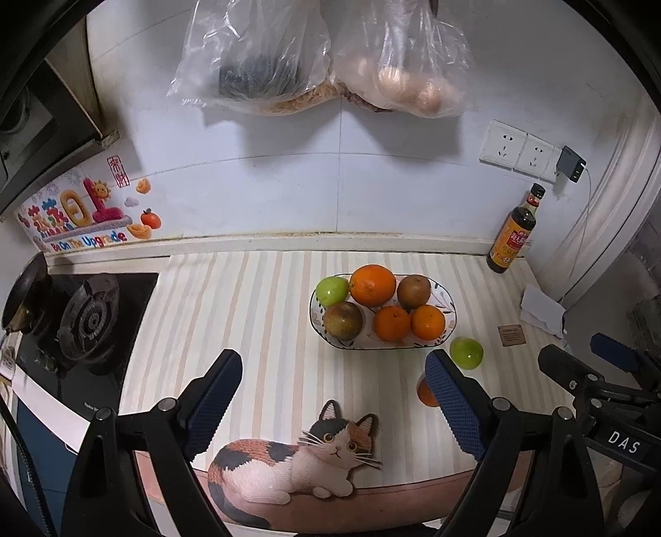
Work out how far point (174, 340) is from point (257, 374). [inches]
7.5 inches.
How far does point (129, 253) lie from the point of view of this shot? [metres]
0.528 metres.
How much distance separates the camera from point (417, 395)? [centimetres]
35.6 centimetres.
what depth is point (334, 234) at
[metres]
0.530 metres.
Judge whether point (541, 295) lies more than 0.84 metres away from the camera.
Nope.
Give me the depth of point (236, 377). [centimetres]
10.2 centimetres.
